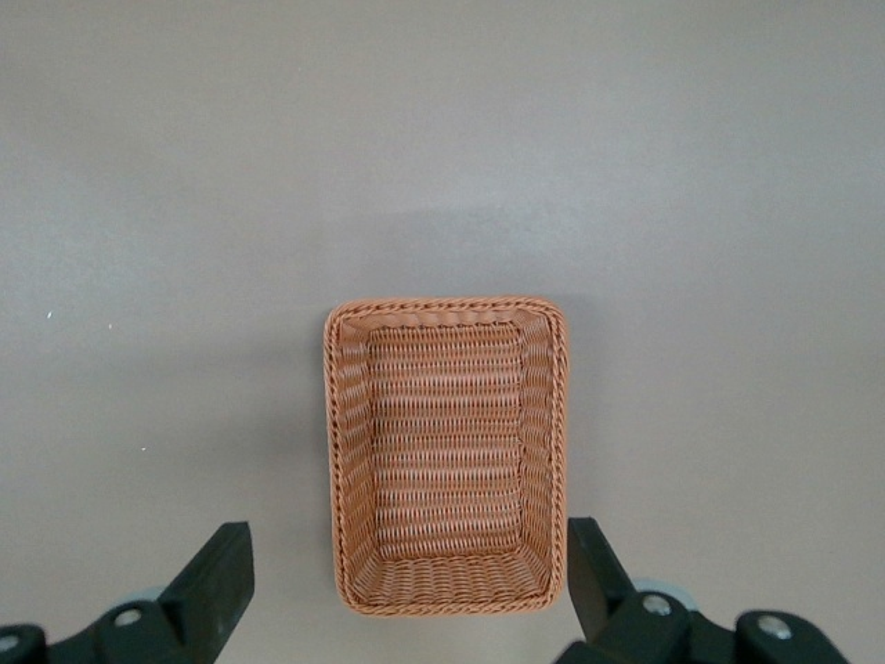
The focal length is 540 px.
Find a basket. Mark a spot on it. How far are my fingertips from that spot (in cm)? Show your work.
Where the fingertips would meet: pixel (410, 529), depth ~ 16.4 cm
Basket: pixel (447, 388), depth ~ 59.8 cm
Forward = object depth - fingertip depth = 59.8 - 16.4 = 43.4 cm
Right of the fingertips ~ 1.3 cm
Down from the fingertips ~ 0.0 cm
Straight-line distance = sqrt(forward**2 + right**2 + down**2) = sqrt(43.4**2 + 1.3**2 + 0.0**2) = 43.4 cm
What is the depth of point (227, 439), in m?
0.609
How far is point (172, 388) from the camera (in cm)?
60.2
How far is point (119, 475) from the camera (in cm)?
61.4
